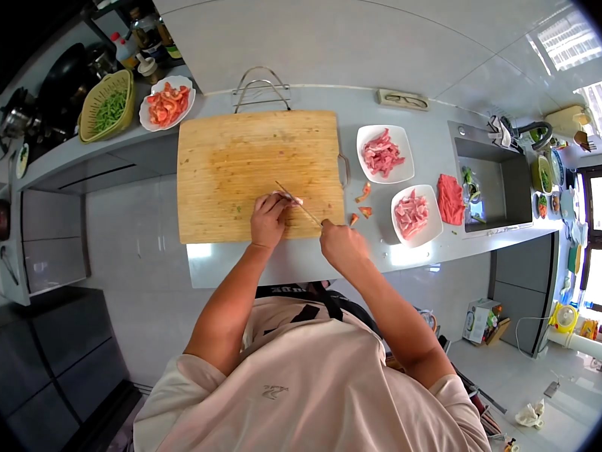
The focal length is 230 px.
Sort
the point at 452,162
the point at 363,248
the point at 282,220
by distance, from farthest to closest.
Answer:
1. the point at 452,162
2. the point at 282,220
3. the point at 363,248

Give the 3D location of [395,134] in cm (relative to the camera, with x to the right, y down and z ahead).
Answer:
(27.8, -26.9, 60.1)

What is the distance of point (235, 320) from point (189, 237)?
12.84 inches

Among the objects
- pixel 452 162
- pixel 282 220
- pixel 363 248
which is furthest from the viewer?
pixel 452 162

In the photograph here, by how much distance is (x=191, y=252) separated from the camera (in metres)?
1.983

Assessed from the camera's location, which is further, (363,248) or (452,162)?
(452,162)

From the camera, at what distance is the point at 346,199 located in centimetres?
63.5

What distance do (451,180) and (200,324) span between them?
0.822 meters

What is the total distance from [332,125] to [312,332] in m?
0.529

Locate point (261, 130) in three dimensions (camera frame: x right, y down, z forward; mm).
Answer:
(-108, -262, 590)

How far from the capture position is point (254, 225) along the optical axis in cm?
54.4

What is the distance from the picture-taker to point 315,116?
602mm

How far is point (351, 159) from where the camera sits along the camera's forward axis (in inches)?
24.55

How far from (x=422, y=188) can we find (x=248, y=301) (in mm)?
564

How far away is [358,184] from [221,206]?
38.2 cm

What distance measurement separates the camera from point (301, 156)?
1.977ft

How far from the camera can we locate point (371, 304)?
15.81 inches

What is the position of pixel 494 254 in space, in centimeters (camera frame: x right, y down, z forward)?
(170.0, 24.3, 149.1)

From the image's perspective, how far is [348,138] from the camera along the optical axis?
0.640 metres

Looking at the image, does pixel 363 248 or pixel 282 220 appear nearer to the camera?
pixel 363 248

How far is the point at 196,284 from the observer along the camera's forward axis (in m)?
0.602

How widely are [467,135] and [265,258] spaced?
0.860 m
